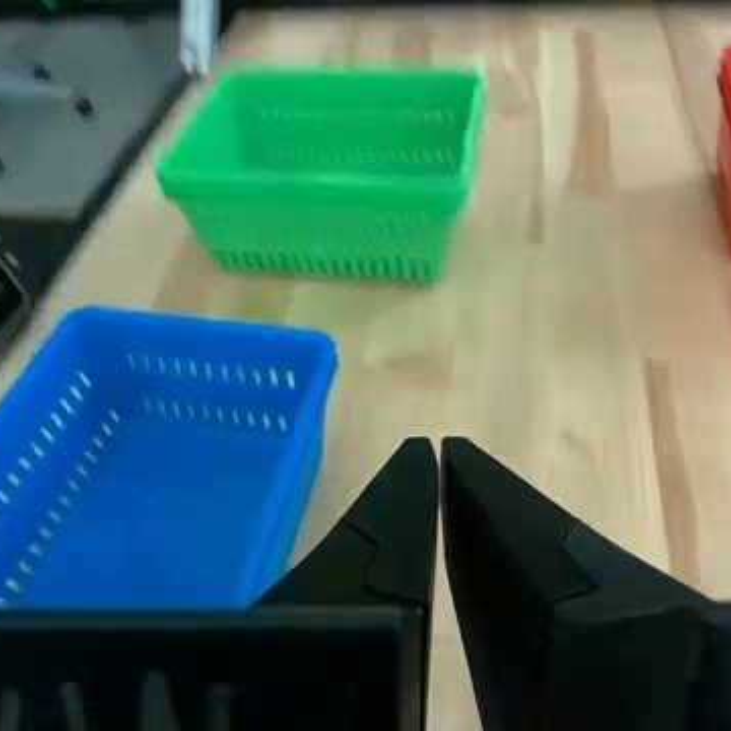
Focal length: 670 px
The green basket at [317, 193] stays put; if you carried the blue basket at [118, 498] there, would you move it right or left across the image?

right

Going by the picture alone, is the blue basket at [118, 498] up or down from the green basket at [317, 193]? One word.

down

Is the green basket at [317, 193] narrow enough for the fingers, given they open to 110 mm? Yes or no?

no

